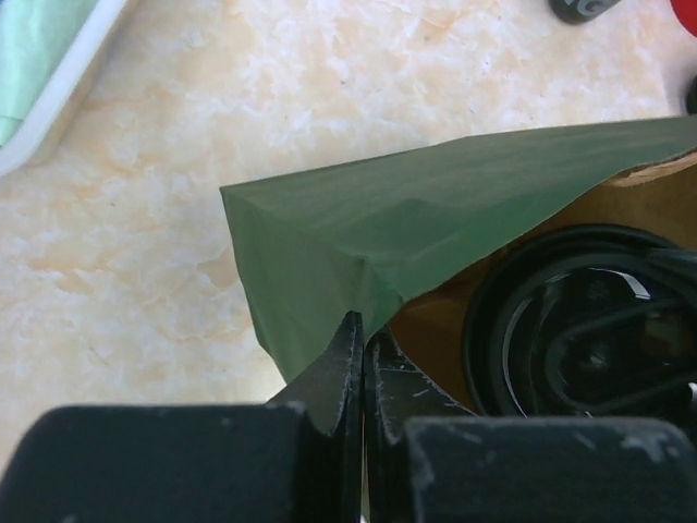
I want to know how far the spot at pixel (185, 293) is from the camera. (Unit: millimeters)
Approximately 386 mm

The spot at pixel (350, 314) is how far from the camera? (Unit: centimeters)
Approximately 14.1 cm

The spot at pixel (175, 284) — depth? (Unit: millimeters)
Approximately 386 mm

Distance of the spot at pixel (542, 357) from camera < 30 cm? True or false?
True

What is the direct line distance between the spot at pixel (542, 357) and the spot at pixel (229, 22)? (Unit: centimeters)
Approximately 40.2 cm

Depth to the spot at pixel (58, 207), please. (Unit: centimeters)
Approximately 37.4 cm

